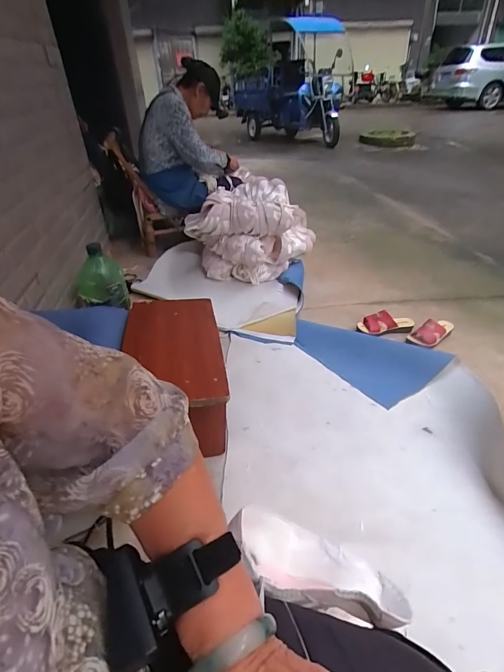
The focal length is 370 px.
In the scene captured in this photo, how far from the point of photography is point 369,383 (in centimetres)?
130.0

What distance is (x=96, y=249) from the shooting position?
1.27 metres

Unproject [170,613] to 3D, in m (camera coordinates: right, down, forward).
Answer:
(-0.056, 0.193, 0.260)

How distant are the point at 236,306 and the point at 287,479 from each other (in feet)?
2.87

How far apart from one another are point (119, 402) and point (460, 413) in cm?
102.1

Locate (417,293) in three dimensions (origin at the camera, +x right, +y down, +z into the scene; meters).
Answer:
(0.727, -0.187, 1.645)

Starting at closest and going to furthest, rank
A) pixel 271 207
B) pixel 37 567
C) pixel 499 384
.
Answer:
pixel 37 567 < pixel 499 384 < pixel 271 207

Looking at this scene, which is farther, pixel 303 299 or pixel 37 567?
pixel 303 299

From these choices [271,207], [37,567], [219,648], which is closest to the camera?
[37,567]

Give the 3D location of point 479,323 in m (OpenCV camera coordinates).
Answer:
(0.918, -0.050, 1.508)

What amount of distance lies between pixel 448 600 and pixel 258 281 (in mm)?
1295

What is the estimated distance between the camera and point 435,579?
732 mm

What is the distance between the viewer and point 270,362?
1329mm

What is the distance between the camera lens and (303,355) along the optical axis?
134.0 centimetres

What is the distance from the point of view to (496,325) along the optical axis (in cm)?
149.3

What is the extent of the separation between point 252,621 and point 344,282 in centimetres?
158.0

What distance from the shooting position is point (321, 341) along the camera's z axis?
1375 mm

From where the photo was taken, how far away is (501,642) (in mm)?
657

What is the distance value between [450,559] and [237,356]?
827mm

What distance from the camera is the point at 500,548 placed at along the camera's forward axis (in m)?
0.78

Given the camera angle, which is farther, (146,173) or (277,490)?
(146,173)

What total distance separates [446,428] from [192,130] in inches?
60.41

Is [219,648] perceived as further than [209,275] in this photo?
No
